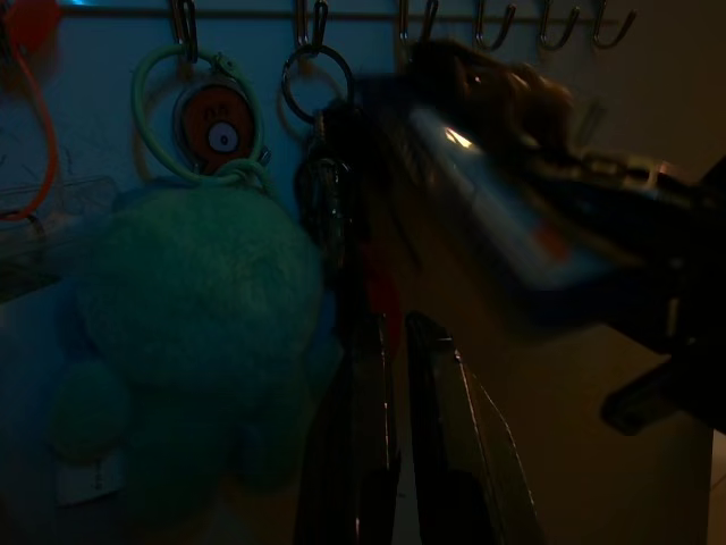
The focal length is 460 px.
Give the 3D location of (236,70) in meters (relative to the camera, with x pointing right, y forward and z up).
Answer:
(-0.042, 0.148, 0.067)

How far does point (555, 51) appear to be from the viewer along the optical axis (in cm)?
24.3

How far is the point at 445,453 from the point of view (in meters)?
0.071

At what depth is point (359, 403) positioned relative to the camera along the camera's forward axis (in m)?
0.079

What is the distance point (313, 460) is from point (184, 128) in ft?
0.371

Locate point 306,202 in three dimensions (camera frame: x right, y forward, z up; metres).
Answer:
(-0.020, 0.163, 0.025)

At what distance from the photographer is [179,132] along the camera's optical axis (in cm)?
14.1

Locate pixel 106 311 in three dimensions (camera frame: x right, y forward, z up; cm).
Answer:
(-6.4, 11.2, -0.9)

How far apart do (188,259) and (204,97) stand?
61 mm

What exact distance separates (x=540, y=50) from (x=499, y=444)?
0.232 meters

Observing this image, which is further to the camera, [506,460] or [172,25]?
[172,25]

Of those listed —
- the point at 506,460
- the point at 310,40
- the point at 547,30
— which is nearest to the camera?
the point at 506,460

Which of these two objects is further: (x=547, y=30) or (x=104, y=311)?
(x=547, y=30)

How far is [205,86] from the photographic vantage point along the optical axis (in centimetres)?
14.5

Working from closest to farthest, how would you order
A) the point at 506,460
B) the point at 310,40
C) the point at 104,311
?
the point at 506,460 < the point at 104,311 < the point at 310,40

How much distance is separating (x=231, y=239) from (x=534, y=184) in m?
0.090

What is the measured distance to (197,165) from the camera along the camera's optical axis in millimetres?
144

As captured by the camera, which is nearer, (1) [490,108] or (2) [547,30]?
(1) [490,108]

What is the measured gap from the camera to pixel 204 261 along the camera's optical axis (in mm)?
116

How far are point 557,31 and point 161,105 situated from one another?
21.0 centimetres

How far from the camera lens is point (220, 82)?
147 millimetres

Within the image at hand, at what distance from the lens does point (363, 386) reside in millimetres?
82

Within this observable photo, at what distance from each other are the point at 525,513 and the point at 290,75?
15.5 cm
